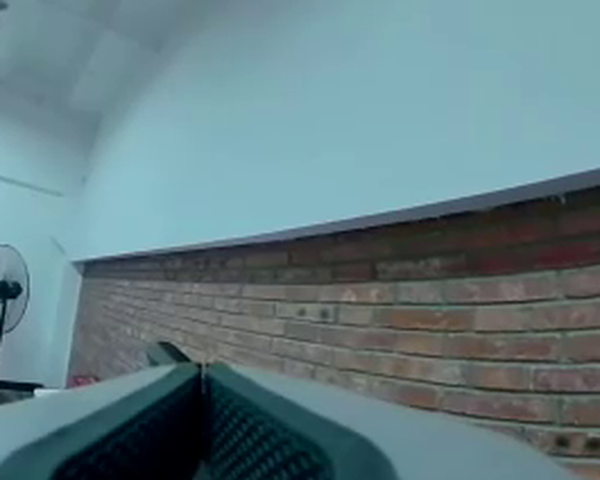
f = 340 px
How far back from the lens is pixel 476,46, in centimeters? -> Somewhere near 65.0 centimeters.
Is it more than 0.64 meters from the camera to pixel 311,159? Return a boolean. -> True
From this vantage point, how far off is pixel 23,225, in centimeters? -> 247.4 centimeters or so.
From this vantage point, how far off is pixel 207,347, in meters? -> About 1.323 meters from the camera.
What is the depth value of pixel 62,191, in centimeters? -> About 274.1 centimeters from the camera.
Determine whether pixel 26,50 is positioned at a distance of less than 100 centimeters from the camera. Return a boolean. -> False
